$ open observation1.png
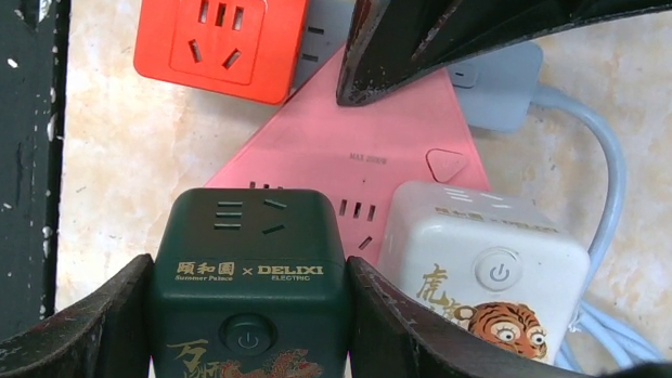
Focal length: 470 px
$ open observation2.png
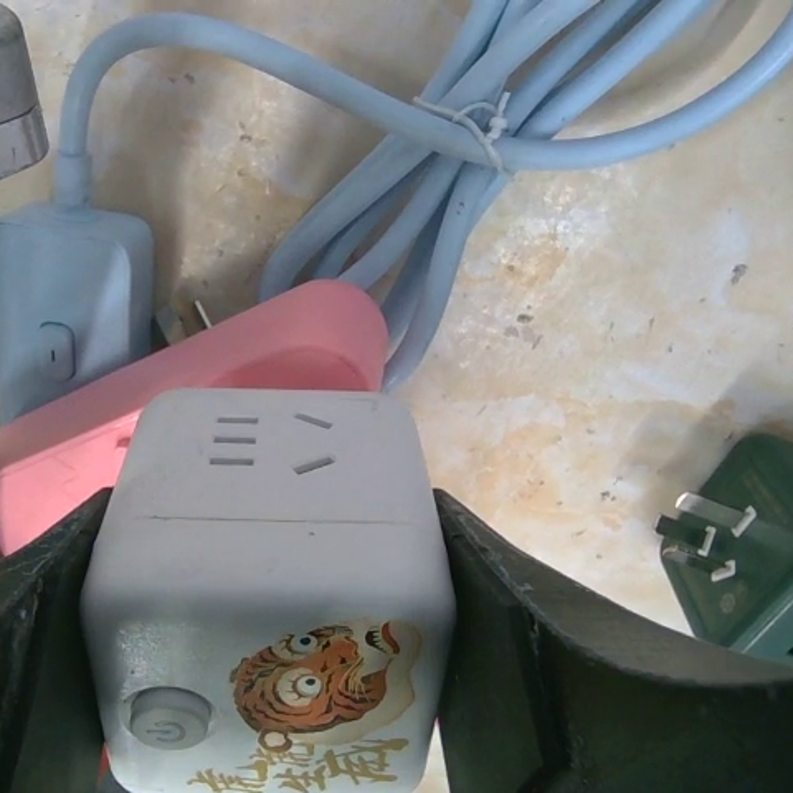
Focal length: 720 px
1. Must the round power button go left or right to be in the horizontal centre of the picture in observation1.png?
left
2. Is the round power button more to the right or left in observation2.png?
left
